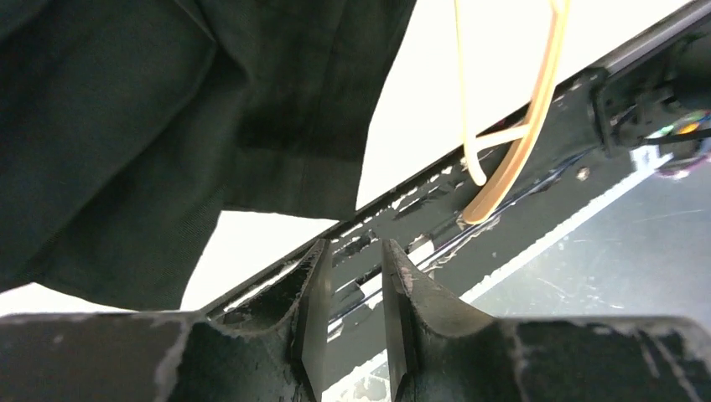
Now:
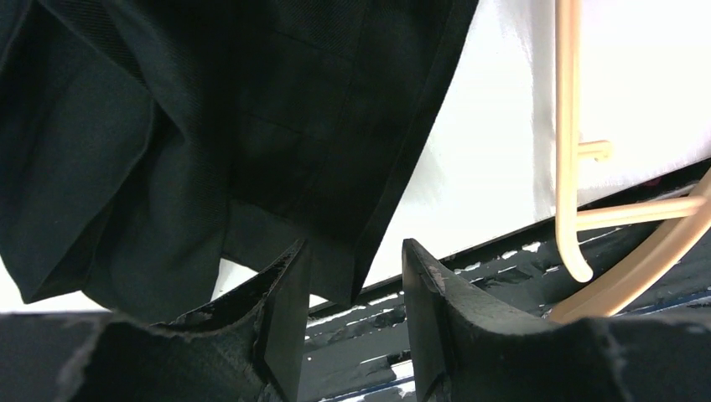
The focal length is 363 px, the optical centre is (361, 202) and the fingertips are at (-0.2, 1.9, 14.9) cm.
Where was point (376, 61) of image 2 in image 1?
[353, 37]
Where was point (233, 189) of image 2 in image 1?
[240, 139]
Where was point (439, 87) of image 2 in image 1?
[391, 56]
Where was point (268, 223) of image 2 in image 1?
[283, 160]
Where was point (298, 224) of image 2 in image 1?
[310, 161]
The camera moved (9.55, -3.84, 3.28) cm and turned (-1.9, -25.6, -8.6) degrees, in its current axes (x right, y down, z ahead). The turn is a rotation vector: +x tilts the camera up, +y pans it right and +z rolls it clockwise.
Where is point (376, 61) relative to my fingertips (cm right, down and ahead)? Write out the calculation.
Match in image 1: (353, 37)
Lens distortion: small
Corrected for the turn = (353, 37) rotated by (1.9, 25.6, 8.6) degrees = (557, 16)
Shift in x = 557 − 376 = 181 px
Pixels from centre = 557 − 361 = 196 px
Depth = (focal length × move right − pixels from centre × move ahead) ÷ shift = (363 × 9.55 − 196 × 3.28) ÷ 181 = (3466.65 − 642.88) ÷ 181 = 2823.77 ÷ 181 = 15.6 cm
Right of the camera = (x − centre x) × depth ÷ focal length = (376 − 361) × 15.6 ÷ 363 = 0.6 cm
Down from the camera = (y − centre y) × depth ÷ focal length = (61 − 202) × 15.6 ÷ 363 = -6.1 cm
Offset = (right, down, depth) − fingertips = (0.6, -6.1, 15.6) − (-0.2, 1.9, 14.9) = (0.8, -8.0, 0.7) cm
Between the fingers? no
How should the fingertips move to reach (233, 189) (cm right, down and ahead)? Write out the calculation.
Match in image 1: (240, 139)
Lens distortion: small
Corrected for the turn = (240, 139) rotated by (1.9, 25.6, 8.6) degrees = (417, 124)
Shift in x = 417 − 233 = 184 px
Pixels from centre = 417 − 361 = 56 px
Depth = (focal length × move right − pixels from centre × move ahead) ÷ shift = (363 × 9.55 − 56 × 3.28) ÷ 184 = (3466.65 − 183.68) ÷ 184 = 3282.97 ÷ 184 = 17.8 cm
Right of the camera = (x − centre x) × depth ÷ focal length = (233 − 361) × 17.8 ÷ 363 = -6.3 cm
Down from the camera = (y − centre y) × depth ÷ focal length = (189 − 202) × 17.8 ÷ 363 = -0.6 cm
Offset = (right, down, depth) − fingertips = (-6.3, -0.6, 17.8) − (-0.2, 1.9, 14.9) = (-6.1, -2.5, 2.9) cm
Between the fingers? no
